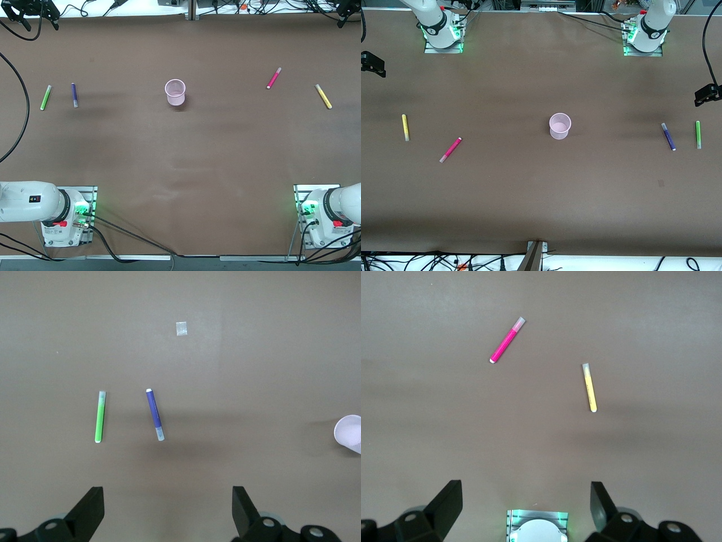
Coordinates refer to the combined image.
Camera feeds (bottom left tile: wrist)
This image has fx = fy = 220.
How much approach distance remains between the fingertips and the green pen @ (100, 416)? 38.3 cm
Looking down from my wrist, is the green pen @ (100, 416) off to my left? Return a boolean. True
